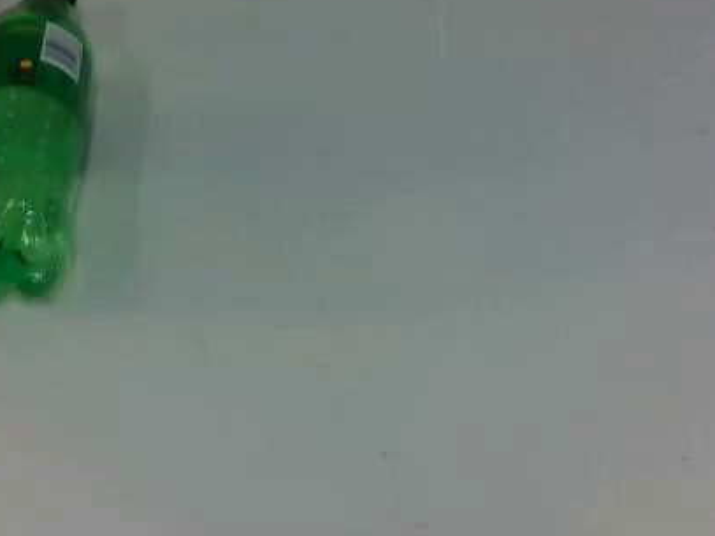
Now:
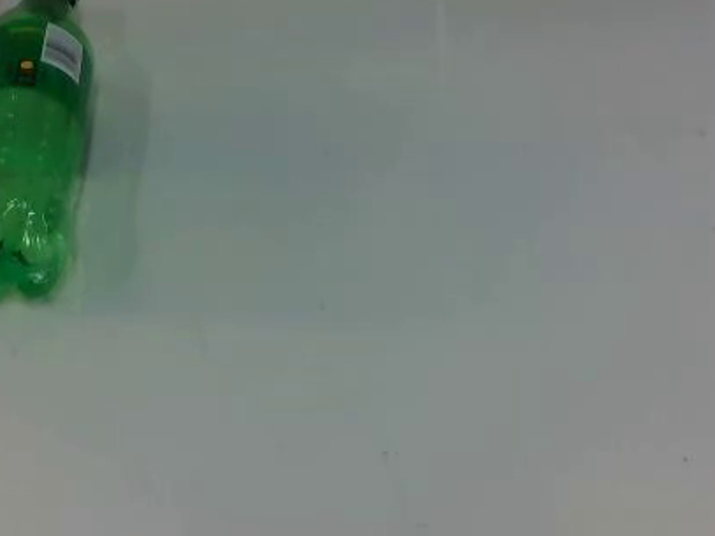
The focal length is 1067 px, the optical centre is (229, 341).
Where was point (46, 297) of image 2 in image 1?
[45, 297]
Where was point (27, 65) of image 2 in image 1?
[26, 64]
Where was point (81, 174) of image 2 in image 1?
[80, 173]
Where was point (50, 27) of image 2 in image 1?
[49, 26]
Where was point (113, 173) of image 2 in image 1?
[112, 171]
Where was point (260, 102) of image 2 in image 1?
[260, 101]
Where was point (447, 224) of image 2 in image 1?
[446, 222]
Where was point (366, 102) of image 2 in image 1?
[365, 101]
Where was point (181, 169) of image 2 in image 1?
[181, 168]
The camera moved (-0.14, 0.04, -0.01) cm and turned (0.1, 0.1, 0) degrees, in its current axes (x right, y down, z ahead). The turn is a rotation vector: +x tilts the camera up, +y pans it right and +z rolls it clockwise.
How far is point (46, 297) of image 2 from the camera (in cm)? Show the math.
In image 1: (45, 297)
Lens distortion: small
Corrected for the turn = (45, 297) rotated by (-0.1, -0.1, 0) degrees = (43, 299)
Parallax in x = 43 - 46 = -3 px, too small to triangulate
Depth by eye ≈ 51.5 cm
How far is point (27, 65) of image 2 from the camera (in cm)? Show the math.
In image 1: (26, 64)
Lens distortion: small
Corrected for the turn = (26, 64) rotated by (-0.1, -0.1, 0) degrees = (24, 66)
Parallax in x = 24 - 27 = -3 px, too small to triangulate
Depth by eye ≈ 53.9 cm
